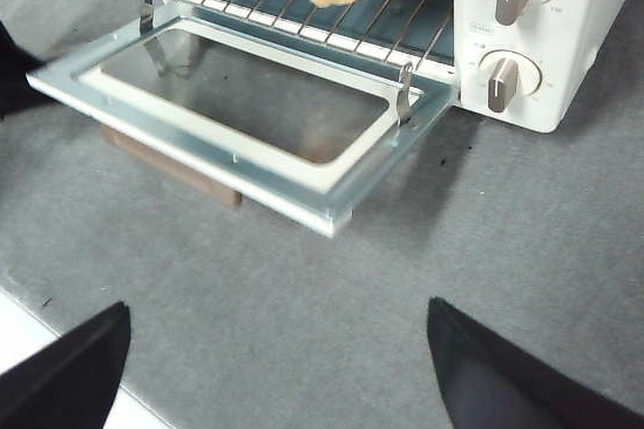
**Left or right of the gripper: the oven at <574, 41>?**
Right.

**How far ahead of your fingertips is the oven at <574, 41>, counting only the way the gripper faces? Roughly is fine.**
19 centimetres.

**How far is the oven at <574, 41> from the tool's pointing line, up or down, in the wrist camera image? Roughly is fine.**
Up 4 centimetres.

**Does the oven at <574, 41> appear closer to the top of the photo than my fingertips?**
Yes.

